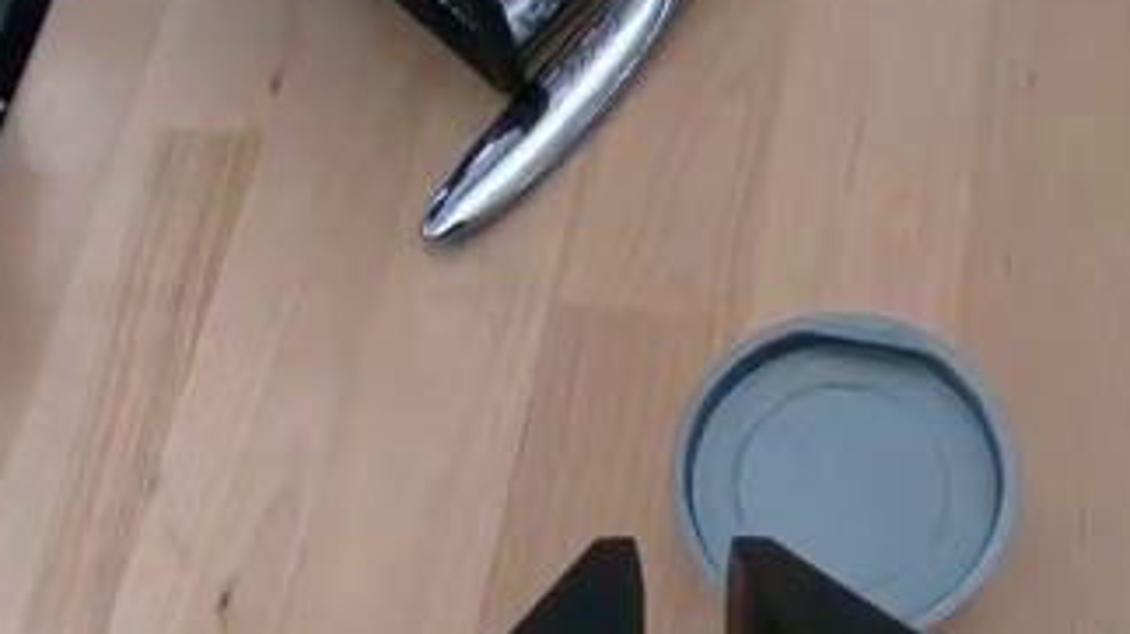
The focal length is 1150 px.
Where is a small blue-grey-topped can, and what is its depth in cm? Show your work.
Position in the image: (844, 443)
Endpoints: (682, 427), (1017, 497)
Span in the image = sqrt((1017 - 682)^2 + (497 - 427)^2) = 342 px
True span ≈ 6.4 cm
Depth = focal length * true span / span in the image = 1150 * 6.4 / 342 = 21.5 cm
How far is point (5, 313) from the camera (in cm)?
32.0
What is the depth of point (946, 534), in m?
0.210
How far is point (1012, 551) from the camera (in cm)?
23.3
